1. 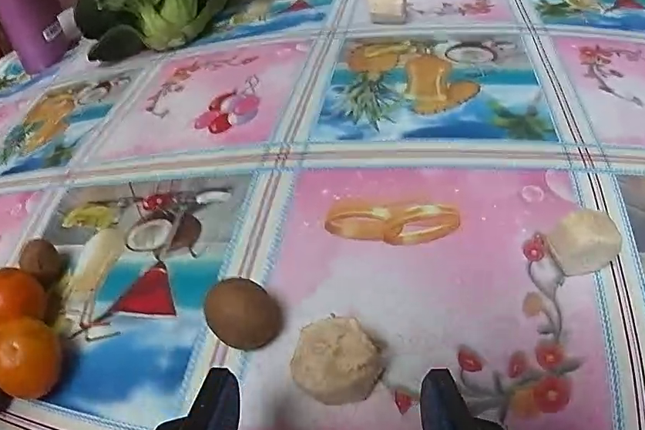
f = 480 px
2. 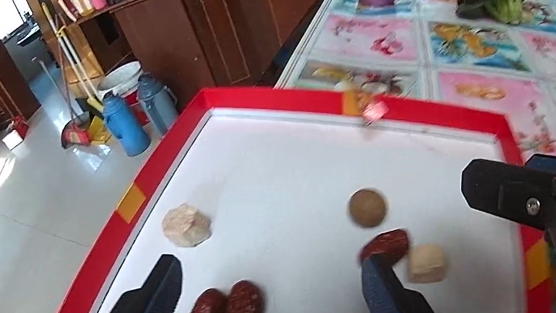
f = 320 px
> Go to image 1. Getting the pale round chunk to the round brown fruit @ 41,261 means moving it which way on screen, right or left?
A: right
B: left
B: left
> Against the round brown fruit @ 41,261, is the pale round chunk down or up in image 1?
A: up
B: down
B: down
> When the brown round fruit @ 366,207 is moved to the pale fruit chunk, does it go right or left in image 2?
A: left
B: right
A: left
